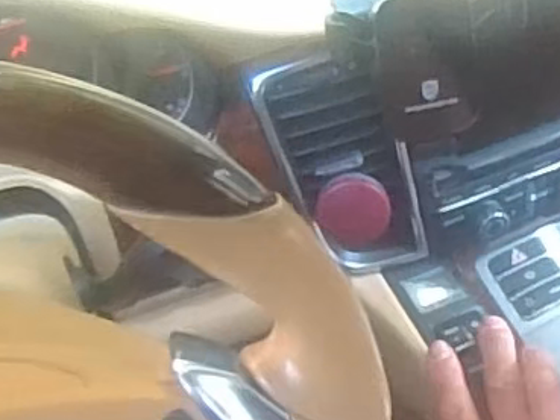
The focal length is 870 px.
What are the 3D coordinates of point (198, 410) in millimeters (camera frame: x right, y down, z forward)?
(-29, 70, 316)

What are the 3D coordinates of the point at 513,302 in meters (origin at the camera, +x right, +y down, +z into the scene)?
(0.151, 0.059, 0.566)

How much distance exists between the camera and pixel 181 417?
313mm

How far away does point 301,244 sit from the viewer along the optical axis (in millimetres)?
300

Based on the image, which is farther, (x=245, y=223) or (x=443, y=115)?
(x=443, y=115)

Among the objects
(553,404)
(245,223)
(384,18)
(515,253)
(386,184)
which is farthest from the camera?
(515,253)

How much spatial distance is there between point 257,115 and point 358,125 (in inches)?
2.45

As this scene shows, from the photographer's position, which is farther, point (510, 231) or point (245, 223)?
point (510, 231)

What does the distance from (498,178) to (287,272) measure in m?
0.29

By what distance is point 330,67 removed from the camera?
487 millimetres

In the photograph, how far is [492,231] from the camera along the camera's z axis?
55.8 cm

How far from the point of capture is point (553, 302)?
0.56 metres

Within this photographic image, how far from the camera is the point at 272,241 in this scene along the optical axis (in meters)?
0.29

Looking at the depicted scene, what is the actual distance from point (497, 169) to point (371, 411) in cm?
25.7

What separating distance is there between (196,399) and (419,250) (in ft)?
0.92

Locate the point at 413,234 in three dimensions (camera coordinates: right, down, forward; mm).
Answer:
(85, 15, 554)

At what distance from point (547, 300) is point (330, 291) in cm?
29.5

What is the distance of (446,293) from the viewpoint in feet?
1.86

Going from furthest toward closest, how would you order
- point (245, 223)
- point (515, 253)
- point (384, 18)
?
point (515, 253) → point (384, 18) → point (245, 223)

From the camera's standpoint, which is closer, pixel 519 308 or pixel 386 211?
pixel 386 211

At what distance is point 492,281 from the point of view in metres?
0.57

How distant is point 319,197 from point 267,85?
0.255 ft

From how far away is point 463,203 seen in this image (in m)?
0.56
